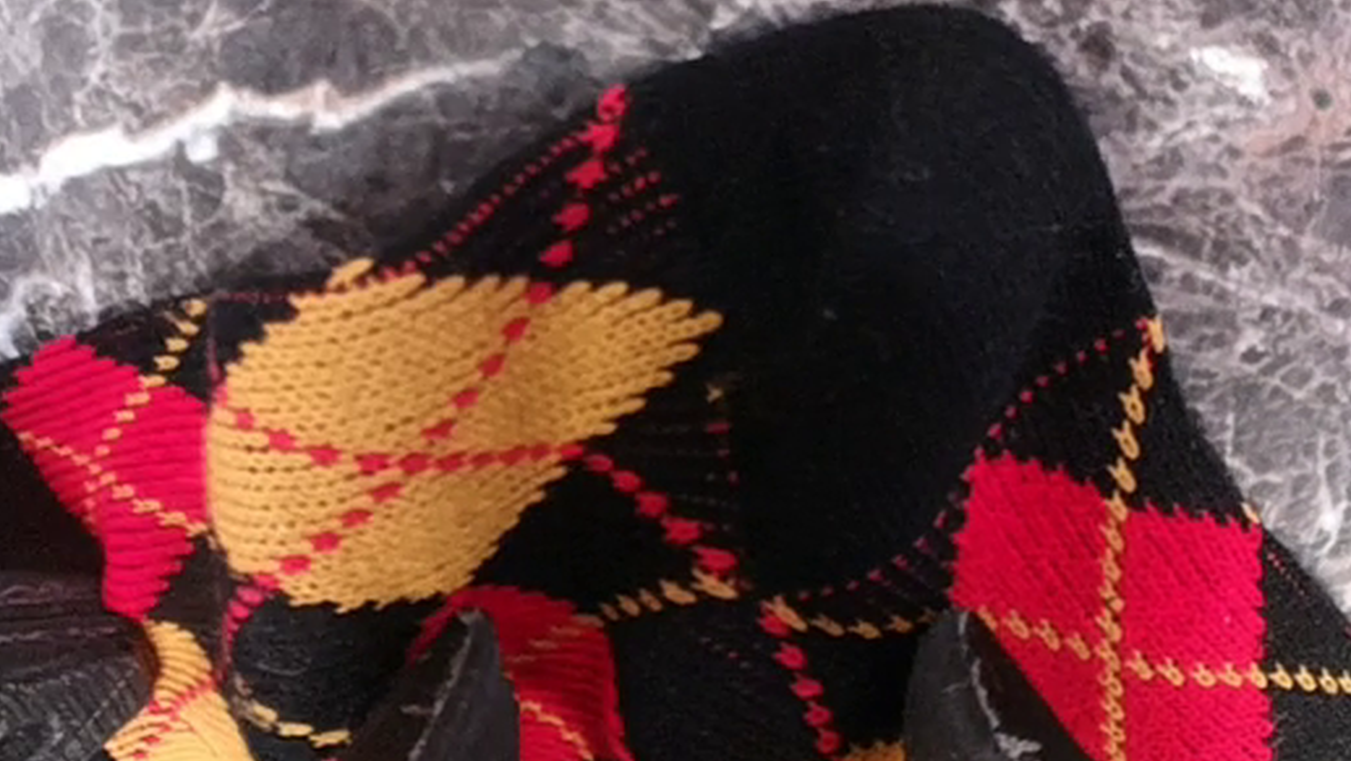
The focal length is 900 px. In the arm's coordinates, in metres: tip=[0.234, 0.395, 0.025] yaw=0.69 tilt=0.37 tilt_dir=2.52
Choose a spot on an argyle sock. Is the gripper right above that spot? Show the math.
Argyle sock: at (777, 370)
Going straight down, the gripper lands at: (717, 651)
Gap right in the picture ≈ 0.004 m
Gap up in the picture ≈ 0.027 m
Picture right, in the arm's axes = (cos(yaw), sin(yaw)) = (cos(0.69), sin(0.69)) = (0.771, 0.637)
Picture up, in the arm's axes = (-sin(yaw), cos(yaw)) = (-0.637, 0.771)
Move = gap right × picture right + gap up × picture up = 0.004 × (0.771, 0.637) + 0.027 × (-0.637, 0.771) = (-0.014, 0.023) m
Goal = tip + move = (0.234, 0.395) + (-0.014, 0.023) = (0.220, 0.418) m
Distance to move = √((-0.014)² + 0.023²) = 0.027 m
Lined up (within 0.02 m)? 0.027 ≥ 0.02, so no
